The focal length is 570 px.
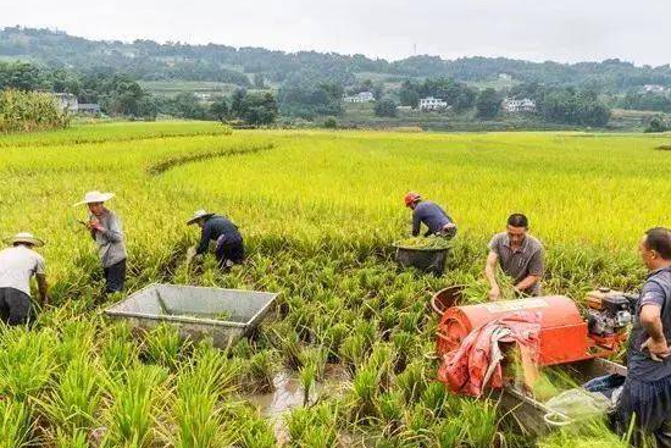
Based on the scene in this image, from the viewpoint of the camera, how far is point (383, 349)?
4533mm

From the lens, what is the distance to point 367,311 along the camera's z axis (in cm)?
577

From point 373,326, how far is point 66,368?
2511mm

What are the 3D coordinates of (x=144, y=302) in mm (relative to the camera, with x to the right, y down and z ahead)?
(-1782, 730, 5223)

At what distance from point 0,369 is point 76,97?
74128mm

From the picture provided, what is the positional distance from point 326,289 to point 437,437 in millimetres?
2990

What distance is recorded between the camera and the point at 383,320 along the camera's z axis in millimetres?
5443

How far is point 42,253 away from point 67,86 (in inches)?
2866

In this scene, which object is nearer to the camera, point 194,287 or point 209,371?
point 209,371

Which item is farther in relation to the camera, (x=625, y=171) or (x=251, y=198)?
(x=625, y=171)

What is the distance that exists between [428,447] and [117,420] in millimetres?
1806

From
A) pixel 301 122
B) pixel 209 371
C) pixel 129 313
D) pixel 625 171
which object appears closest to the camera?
pixel 209 371

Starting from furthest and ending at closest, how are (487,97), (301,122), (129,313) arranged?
(487,97), (301,122), (129,313)

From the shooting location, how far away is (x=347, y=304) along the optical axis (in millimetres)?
5928

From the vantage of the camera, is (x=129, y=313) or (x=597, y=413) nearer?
(x=597, y=413)

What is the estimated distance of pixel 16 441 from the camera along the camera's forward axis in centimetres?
297

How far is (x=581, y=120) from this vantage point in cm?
7196

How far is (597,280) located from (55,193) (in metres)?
10.2

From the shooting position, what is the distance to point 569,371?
4.12m

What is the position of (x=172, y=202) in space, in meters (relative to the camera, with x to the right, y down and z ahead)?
(-3.07, -0.41, 10.61)

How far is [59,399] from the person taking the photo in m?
3.35

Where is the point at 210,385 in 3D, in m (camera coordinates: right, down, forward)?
(-0.80, 1.03, 3.58)

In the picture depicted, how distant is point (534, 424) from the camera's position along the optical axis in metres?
3.36
